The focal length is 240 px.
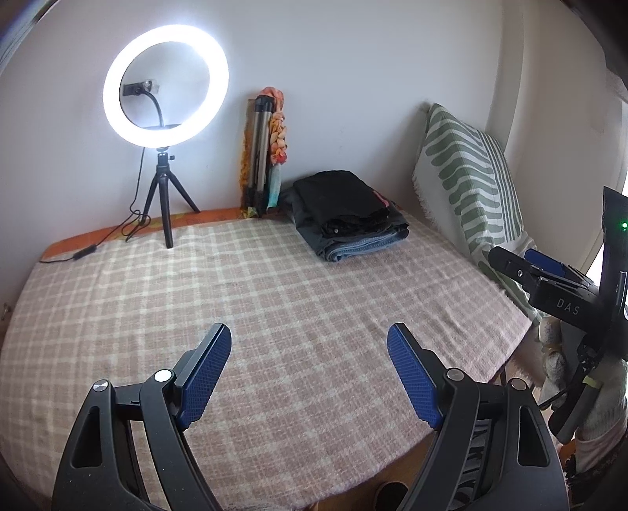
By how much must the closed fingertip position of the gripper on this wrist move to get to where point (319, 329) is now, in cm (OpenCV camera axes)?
(1.4, 6.7, 22.6)

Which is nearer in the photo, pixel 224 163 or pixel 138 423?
pixel 138 423

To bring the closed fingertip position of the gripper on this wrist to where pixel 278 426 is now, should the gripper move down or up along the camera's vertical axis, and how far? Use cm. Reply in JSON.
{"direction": "down", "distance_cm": 15.6}

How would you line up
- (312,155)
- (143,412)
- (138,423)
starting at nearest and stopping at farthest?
(143,412)
(138,423)
(312,155)

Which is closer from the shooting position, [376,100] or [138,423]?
[138,423]

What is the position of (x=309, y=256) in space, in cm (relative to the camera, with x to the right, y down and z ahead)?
(-0.3, -1.1, 49.9)

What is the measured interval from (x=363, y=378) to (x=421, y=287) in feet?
0.856

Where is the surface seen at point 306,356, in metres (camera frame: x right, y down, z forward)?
(-0.005, 0.131, 0.317)

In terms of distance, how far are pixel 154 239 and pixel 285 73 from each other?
498 mm

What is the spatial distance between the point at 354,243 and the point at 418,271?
16.9cm

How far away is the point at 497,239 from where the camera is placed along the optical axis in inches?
27.23

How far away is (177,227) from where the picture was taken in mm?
525

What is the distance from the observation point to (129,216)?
1.649 feet

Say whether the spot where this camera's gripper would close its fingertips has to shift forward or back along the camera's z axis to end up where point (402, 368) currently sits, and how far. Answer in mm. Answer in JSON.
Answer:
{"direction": "back", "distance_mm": 40}

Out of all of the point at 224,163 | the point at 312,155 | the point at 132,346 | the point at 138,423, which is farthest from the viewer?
the point at 312,155

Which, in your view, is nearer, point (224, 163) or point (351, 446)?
point (351, 446)

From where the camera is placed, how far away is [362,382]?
294 mm

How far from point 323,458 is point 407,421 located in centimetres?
12.1

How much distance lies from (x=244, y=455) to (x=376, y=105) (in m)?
0.838

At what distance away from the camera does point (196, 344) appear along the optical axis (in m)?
0.300

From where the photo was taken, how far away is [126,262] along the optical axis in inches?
15.57

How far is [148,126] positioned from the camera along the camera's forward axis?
35.6cm

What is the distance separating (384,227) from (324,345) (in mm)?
291

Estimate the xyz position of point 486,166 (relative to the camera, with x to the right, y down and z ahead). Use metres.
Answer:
(0.686, -0.372, 0.702)

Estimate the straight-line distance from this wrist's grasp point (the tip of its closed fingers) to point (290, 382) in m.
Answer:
0.195

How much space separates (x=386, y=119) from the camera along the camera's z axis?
64.3 cm

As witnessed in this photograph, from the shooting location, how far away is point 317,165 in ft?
2.163
